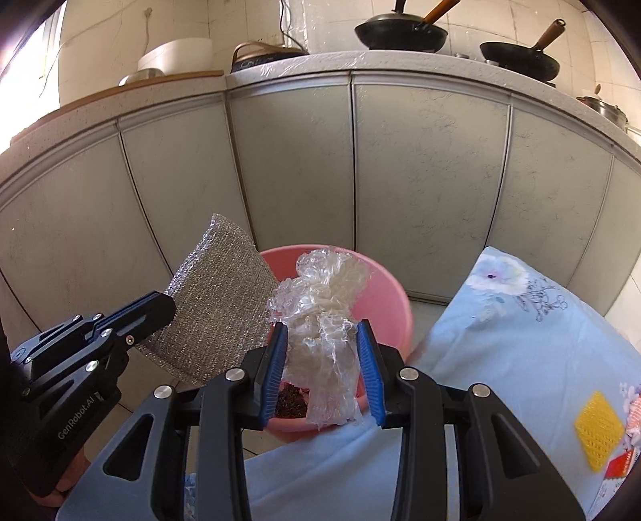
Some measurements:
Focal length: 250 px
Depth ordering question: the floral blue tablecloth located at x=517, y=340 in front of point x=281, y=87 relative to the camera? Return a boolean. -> true
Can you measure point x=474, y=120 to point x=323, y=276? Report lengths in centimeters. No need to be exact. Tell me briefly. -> Straight-line distance, point x=474, y=120 to point x=323, y=276: 58 cm.
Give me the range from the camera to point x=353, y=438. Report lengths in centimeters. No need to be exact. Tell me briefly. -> Measured from the camera, point x=353, y=438 is 14 cm away.
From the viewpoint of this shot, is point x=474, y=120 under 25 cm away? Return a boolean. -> false
